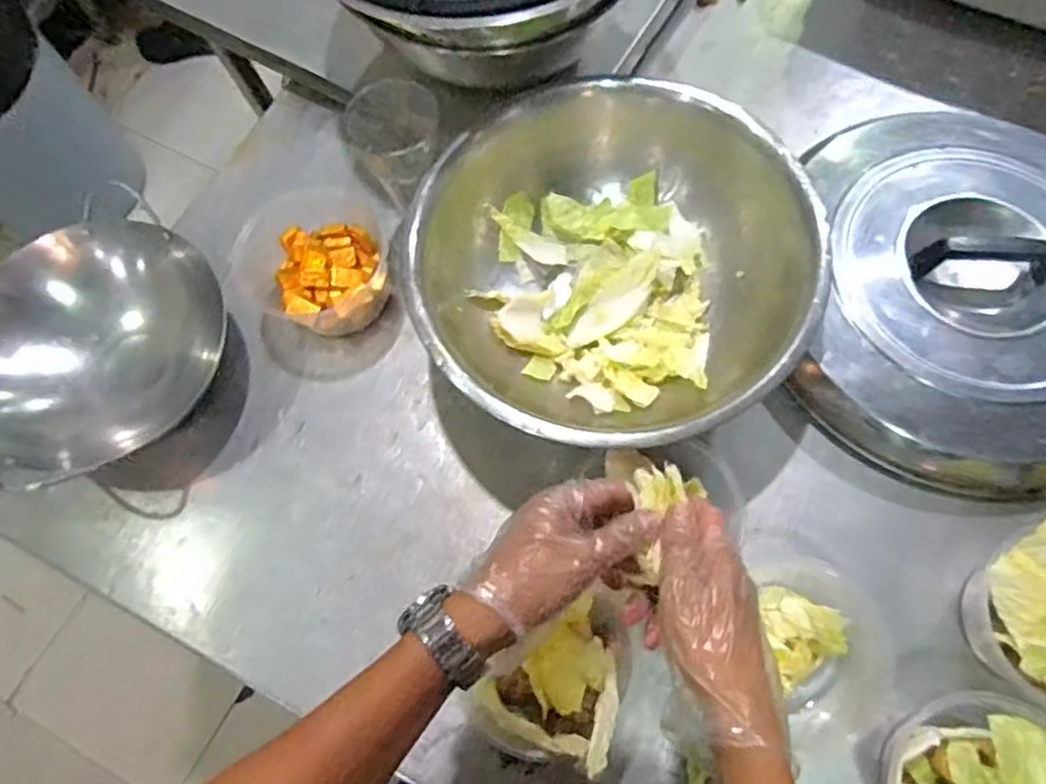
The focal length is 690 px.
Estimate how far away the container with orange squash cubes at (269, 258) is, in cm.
72.8
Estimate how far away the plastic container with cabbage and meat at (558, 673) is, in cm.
57.1
